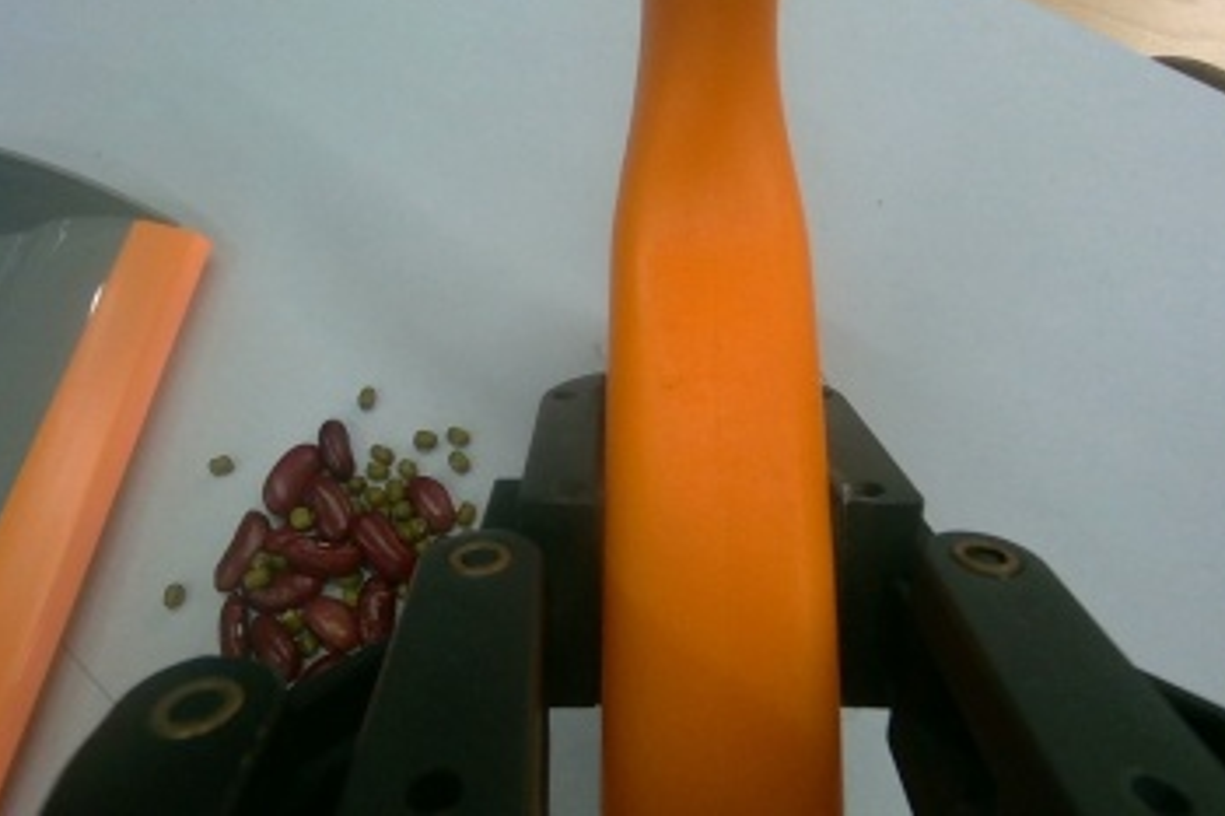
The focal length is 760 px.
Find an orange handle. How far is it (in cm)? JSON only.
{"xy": [719, 579], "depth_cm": 7.3}
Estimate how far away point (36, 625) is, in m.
0.143
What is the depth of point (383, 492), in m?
0.162
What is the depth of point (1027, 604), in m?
0.065
